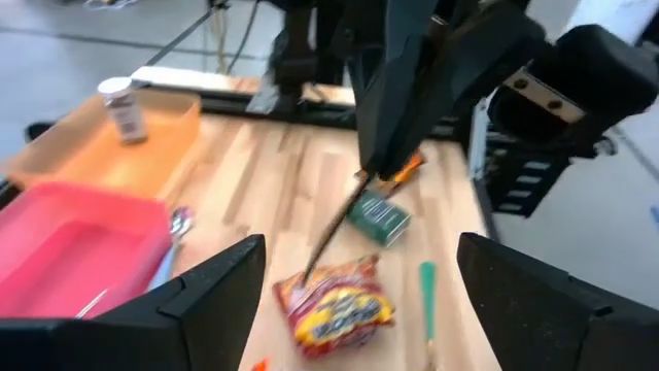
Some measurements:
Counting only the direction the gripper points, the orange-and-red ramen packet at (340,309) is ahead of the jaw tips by 20.3 centimeters.
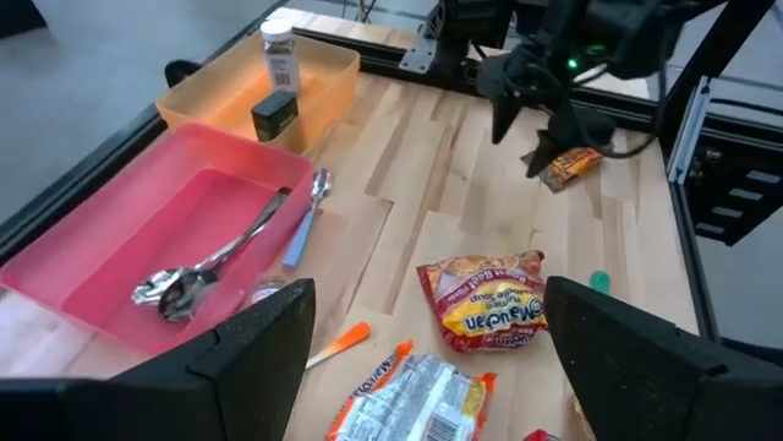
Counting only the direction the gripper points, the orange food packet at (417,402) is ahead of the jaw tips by 15.9 centimeters.
